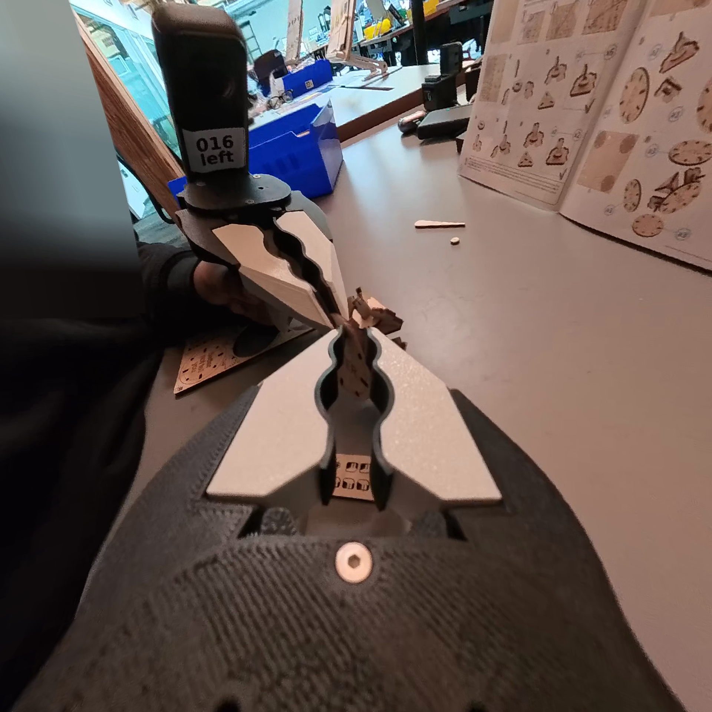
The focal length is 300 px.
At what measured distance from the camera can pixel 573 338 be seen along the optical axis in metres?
0.196

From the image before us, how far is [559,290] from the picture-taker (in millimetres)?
225

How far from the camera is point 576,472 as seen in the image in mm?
148

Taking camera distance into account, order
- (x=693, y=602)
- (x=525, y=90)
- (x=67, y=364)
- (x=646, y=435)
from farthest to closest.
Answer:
(x=525, y=90), (x=67, y=364), (x=646, y=435), (x=693, y=602)

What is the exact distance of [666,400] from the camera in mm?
155

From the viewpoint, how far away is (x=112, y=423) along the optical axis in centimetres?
25.0

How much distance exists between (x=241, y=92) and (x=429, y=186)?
0.302 meters

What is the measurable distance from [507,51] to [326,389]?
0.413m

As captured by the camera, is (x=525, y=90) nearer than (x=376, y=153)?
Yes

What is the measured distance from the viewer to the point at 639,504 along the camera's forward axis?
5.22 inches

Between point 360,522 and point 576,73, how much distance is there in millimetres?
377

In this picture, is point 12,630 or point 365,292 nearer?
point 12,630

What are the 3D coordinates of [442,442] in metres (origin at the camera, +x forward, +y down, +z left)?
(0.076, 0.022, -0.022)

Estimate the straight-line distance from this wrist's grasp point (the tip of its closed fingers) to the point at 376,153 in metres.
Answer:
0.589

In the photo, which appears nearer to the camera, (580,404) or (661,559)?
(661,559)

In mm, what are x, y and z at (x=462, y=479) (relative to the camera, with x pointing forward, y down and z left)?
(67, 28, -24)

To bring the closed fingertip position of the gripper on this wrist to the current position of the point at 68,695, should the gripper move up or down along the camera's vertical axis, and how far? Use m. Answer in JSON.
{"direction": "down", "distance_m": 0.059}

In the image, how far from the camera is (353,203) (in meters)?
0.465

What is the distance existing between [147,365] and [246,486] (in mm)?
324

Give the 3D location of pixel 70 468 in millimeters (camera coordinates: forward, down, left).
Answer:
(212, 80, 203)

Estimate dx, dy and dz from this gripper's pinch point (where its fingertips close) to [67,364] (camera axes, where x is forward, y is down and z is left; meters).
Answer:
(0.084, 0.021, 0.228)

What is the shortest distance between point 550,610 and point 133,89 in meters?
6.627

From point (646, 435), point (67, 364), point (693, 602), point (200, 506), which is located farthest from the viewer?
point (67, 364)

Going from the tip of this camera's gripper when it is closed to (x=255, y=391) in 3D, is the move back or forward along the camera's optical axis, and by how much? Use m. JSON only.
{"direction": "back", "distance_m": 0.060}

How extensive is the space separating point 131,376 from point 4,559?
16.1 cm

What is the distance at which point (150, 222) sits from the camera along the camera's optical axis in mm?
4260

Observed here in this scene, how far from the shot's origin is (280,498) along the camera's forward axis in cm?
6.4
